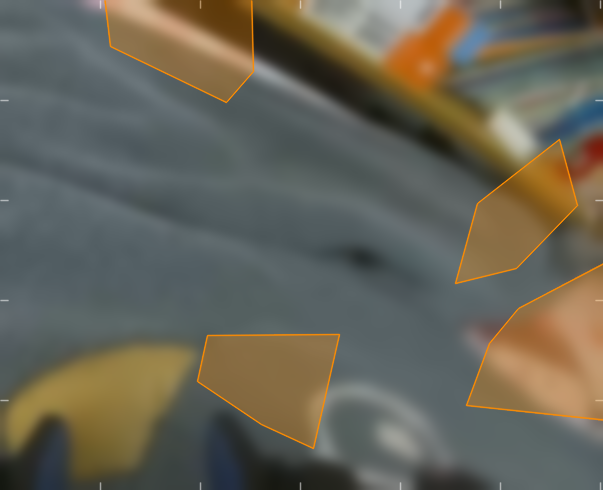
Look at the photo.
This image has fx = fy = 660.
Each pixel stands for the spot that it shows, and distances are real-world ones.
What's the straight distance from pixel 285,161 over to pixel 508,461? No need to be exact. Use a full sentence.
Pixel 285,161 and pixel 508,461 are 201 millimeters apart.
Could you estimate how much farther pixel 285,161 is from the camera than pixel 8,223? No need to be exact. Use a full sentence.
From the camera, pixel 285,161 is more distant than pixel 8,223 by 168 millimeters.
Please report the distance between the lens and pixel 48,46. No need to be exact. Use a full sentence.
The depth of pixel 48,46 is 255 millimeters.
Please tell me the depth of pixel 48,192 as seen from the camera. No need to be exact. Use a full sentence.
Measured from the camera, pixel 48,192 is 209 millimeters away.
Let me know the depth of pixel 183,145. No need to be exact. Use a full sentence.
Pixel 183,145 appears at a camera distance of 288 millimeters.
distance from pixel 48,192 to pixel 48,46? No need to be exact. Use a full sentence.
Pixel 48,192 and pixel 48,46 are 84 millimeters apart.
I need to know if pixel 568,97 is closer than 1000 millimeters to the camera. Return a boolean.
True
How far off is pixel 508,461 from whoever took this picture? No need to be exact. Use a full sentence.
The photo places pixel 508,461 at a depth of 324 millimeters.
